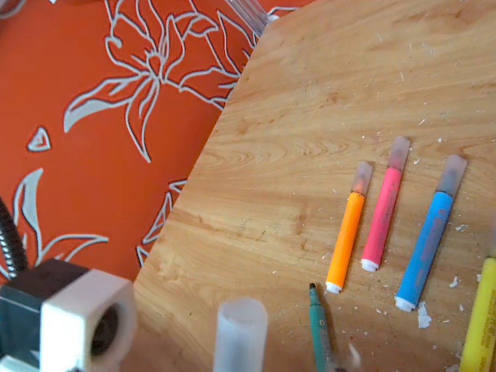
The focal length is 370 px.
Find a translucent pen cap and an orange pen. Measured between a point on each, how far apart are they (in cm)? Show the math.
Translucent pen cap: pixel (454, 163), depth ≈ 31.9 cm
Orange pen: pixel (353, 213), depth ≈ 37.2 cm
Difference across the image ≈ 8.1 cm
Depth difference = 37.2 − 31.9 = 5.3 cm
Distance = √(difference across the image² + depth difference²) = √(8.1² + 5.3²) = 9.7 cm
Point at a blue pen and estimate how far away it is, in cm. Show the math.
Location: (408, 297)
Edges: (403, 309), (461, 157)
Size in pixels = √((461 − 403)² + (309 − 157)²) = 163 px
True size ≈ 13.5 cm
Distance from the camera = focal length × true size / size in pixels = 370 × 13.5 / 163 = 30.6 cm
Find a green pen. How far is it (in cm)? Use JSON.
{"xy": [320, 335], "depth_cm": 32.9}
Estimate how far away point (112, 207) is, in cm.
69.2
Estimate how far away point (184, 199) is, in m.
0.687
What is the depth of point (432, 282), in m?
0.294
